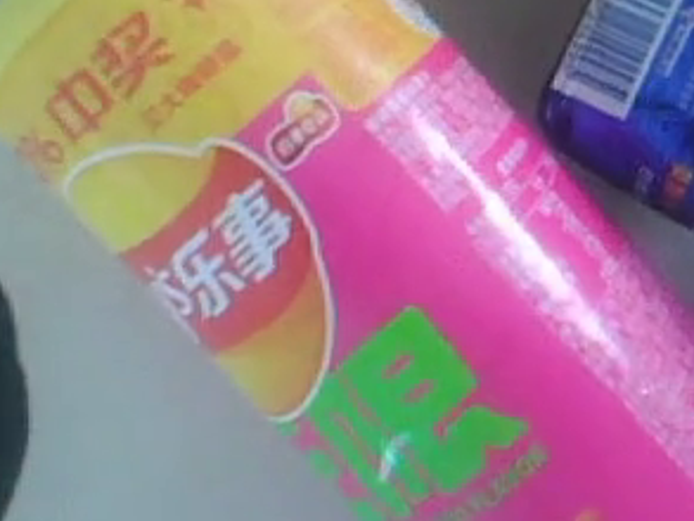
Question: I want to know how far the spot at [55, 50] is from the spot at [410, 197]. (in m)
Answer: 0.058

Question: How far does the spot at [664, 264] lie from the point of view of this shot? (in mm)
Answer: 239

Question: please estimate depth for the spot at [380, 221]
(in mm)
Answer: 172

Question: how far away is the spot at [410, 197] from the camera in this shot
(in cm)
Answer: 17.2

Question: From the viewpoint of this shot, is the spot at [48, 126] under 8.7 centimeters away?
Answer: no

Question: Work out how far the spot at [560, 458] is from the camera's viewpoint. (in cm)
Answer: 16.9

